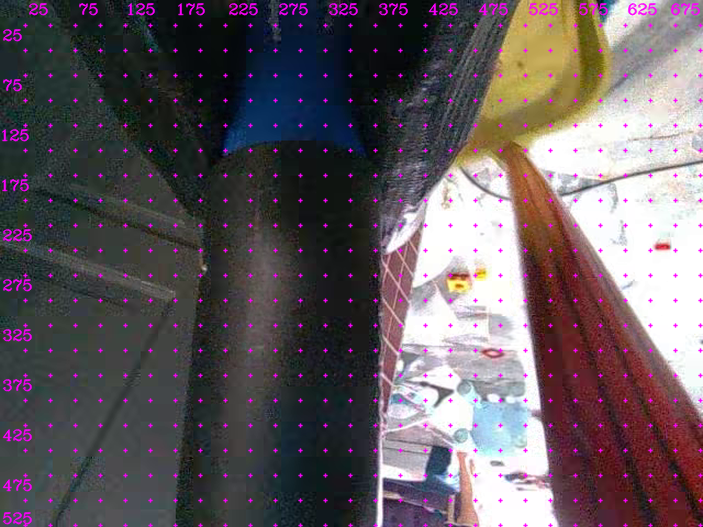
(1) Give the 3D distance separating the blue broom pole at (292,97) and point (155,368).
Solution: approx. 21.0 in
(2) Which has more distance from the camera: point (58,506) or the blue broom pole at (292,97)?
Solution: point (58,506)
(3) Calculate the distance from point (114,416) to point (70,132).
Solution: approx. 16.9 in
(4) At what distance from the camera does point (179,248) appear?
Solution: approx. 23.8 in
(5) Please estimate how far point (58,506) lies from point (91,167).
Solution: approx. 17.1 in
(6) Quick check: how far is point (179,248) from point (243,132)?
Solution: approx. 23.1 in
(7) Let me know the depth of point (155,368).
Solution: approx. 20.6 in
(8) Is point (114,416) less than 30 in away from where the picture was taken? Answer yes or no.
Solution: yes
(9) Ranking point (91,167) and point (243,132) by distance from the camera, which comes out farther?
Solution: point (91,167)
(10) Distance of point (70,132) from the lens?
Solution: approx. 25.8 in
